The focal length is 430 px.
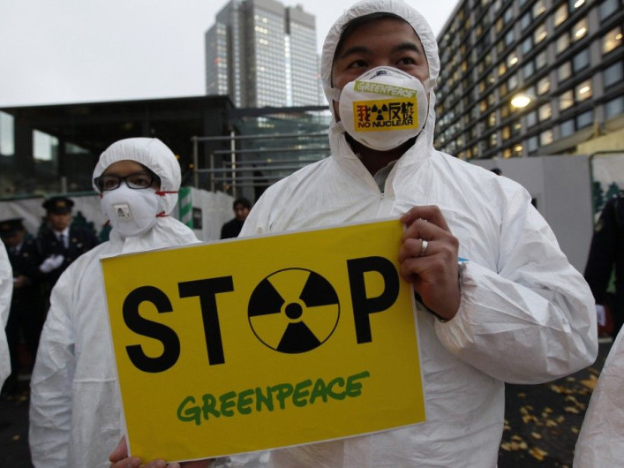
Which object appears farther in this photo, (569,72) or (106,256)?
(569,72)

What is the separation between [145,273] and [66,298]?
4.11ft

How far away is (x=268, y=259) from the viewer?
3.44ft

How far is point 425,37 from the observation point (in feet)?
4.24

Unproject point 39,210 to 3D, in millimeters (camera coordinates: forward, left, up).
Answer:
(6227, 3893, 334)

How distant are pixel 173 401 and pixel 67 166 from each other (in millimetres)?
14164

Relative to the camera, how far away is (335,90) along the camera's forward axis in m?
1.27

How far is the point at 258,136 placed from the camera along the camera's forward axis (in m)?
7.93

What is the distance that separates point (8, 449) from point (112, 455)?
3694 millimetres

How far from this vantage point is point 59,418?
6.35ft

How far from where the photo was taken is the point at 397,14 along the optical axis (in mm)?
1208

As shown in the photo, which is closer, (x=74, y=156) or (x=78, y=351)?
(x=78, y=351)

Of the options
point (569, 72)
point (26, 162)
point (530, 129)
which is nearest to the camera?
point (26, 162)

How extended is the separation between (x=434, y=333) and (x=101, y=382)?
1.56m

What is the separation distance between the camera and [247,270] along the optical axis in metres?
1.05

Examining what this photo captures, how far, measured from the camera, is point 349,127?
1162 millimetres

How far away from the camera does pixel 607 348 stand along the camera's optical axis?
18.5ft

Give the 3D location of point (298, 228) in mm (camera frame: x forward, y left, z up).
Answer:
(1129, 34, 15)

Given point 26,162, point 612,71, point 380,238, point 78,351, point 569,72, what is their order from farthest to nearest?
1. point 569,72
2. point 612,71
3. point 26,162
4. point 78,351
5. point 380,238

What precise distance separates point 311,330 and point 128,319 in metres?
0.45

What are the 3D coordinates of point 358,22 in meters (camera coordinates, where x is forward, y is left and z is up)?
(1.22, -0.13, 0.59)

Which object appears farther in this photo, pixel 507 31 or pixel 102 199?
pixel 507 31

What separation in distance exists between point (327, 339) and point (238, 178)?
7.20m
